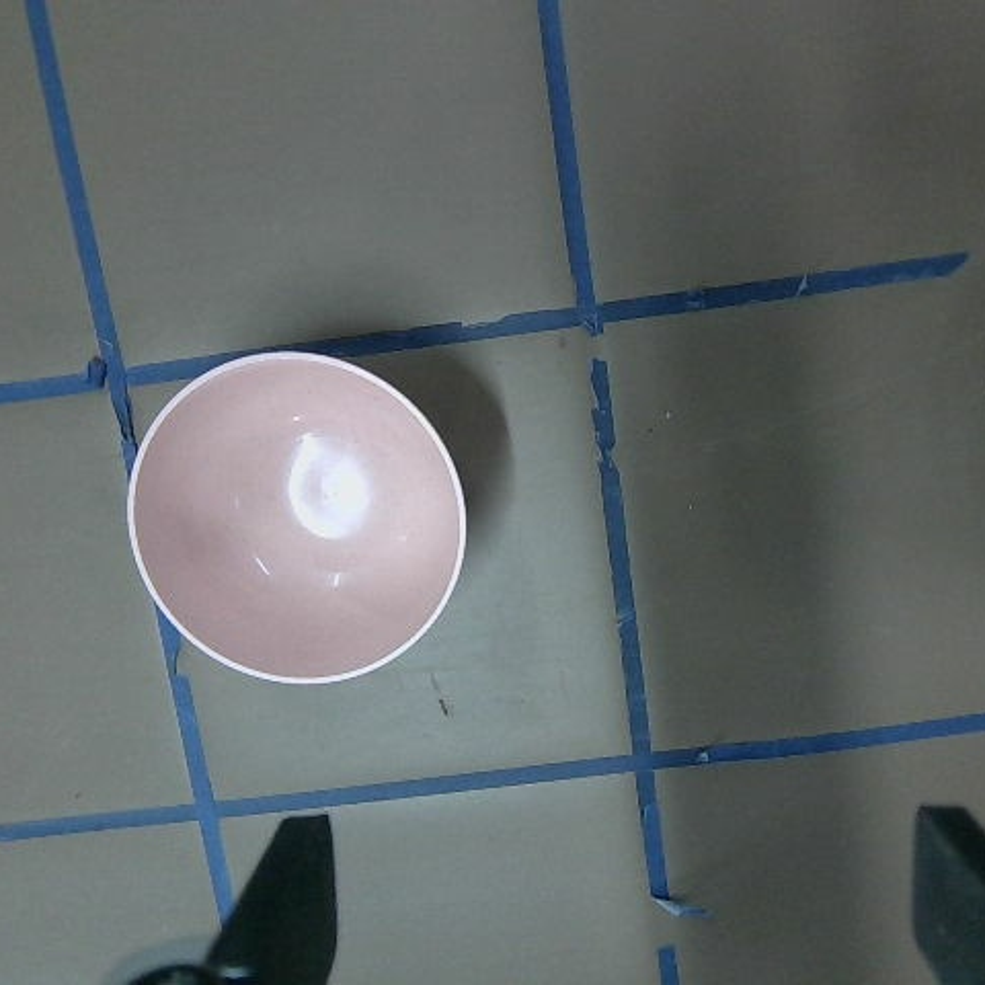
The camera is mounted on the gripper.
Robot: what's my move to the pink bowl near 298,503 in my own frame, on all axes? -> Left by 13.5 cm, then up by 2.0 cm, then forward by 32.0 cm.
